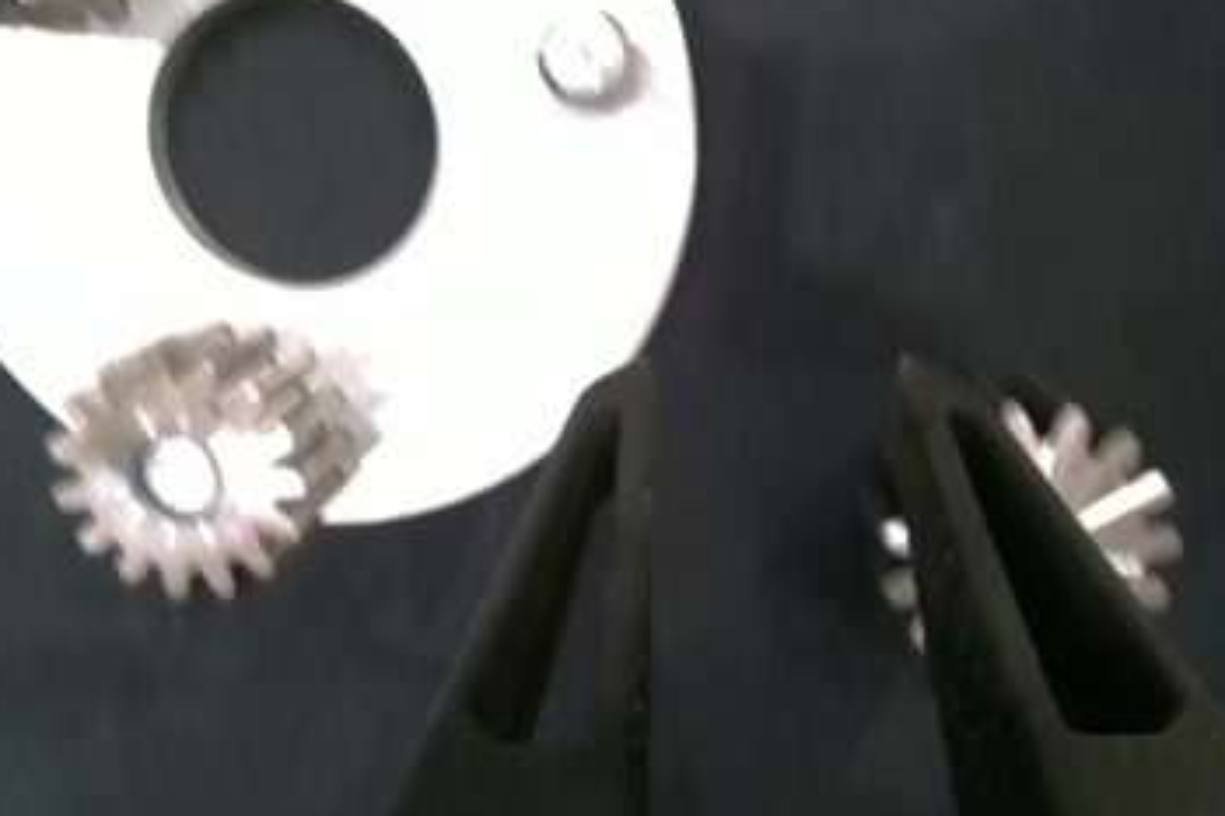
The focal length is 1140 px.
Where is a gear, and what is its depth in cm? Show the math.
Pixel: (218, 439)
Edges: (114, 550), (304, 344)
Apparent size = sqrt((304 - 114)^2 + (550 - 344)^2) = 280 px
True size: about 4.7 cm
Distance = focal length * true size / apparent size = 1140 * 4.7 / 280 = 19.1 cm
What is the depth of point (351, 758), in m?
0.237
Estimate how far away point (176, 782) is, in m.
0.239
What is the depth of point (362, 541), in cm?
22.3
